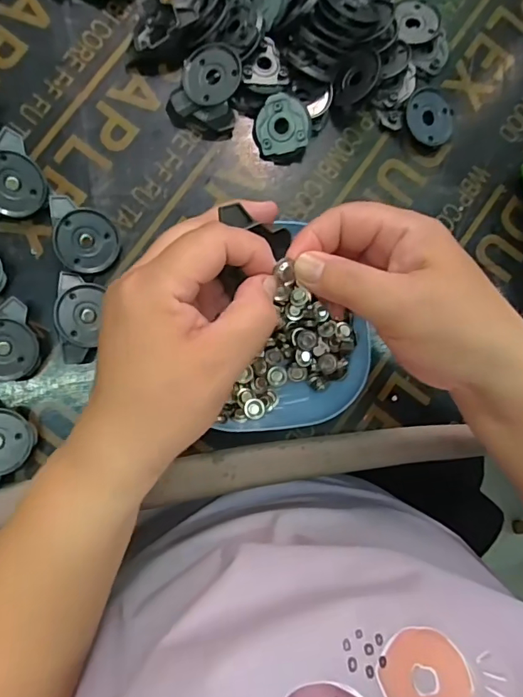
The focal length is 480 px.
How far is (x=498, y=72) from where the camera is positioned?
387 mm

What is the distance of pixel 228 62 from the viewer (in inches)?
13.29

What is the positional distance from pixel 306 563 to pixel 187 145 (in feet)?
0.968

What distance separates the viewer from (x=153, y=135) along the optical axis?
0.357m

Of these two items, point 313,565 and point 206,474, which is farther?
point 206,474

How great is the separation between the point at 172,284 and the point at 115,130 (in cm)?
20.9

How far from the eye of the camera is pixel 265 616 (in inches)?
9.11

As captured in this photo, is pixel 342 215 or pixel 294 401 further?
pixel 294 401

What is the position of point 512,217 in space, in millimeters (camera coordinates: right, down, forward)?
(199, -103, 382)

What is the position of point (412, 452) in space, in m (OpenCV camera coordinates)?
(0.109, 0.075, 0.348)

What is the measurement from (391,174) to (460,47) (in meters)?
0.120

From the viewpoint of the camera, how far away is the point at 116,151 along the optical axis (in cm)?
35.5

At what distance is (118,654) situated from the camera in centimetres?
29.9

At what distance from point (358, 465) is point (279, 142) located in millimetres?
244

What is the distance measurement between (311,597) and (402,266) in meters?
0.170

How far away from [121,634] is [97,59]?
0.398 meters

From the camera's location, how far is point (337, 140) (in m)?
0.372

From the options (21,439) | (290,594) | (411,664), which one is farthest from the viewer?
(21,439)

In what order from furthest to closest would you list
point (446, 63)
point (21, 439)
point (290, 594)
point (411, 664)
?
1. point (446, 63)
2. point (21, 439)
3. point (290, 594)
4. point (411, 664)

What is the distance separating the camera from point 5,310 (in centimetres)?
32.1

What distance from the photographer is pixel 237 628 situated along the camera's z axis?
8.89 inches

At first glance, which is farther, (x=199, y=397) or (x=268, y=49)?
(x=268, y=49)

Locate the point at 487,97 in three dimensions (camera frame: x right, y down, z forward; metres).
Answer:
(0.180, -0.200, 0.385)
